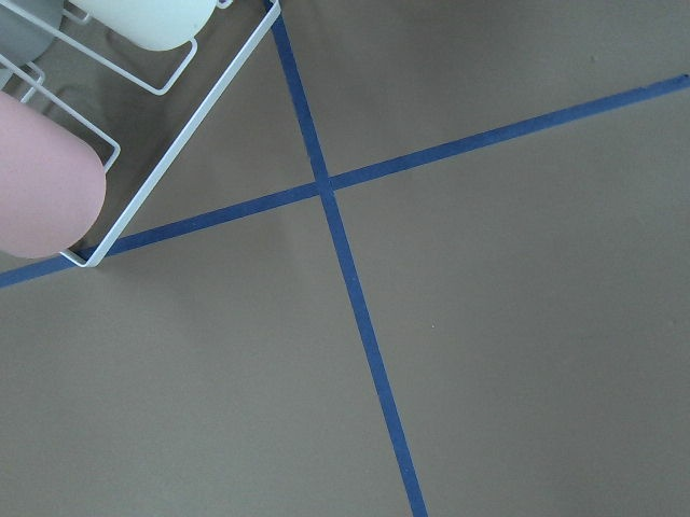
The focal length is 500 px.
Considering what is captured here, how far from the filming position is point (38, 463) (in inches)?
13.73

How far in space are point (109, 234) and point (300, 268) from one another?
13.2 cm

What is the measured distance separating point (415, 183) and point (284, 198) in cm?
9.2

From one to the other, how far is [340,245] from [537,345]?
6.04 inches

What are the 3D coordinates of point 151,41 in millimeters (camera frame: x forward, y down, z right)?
(266, -117, -103)

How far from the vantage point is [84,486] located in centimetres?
34.9

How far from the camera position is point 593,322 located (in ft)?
1.140

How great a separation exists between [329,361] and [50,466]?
20.9 centimetres

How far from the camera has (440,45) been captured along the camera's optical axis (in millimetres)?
349

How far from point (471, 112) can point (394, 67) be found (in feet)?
0.205

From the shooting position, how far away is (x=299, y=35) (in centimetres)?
35.0

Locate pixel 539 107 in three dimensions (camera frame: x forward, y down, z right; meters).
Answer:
(0.348, -0.107, 0.135)

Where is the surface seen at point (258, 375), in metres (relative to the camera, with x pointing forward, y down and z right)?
(0.348, 0.079, -0.061)

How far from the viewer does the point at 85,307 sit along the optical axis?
0.349 m

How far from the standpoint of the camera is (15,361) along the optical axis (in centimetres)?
34.9

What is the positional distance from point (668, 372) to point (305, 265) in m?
0.263

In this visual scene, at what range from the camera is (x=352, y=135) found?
13.74 inches

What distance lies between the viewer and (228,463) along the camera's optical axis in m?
0.348
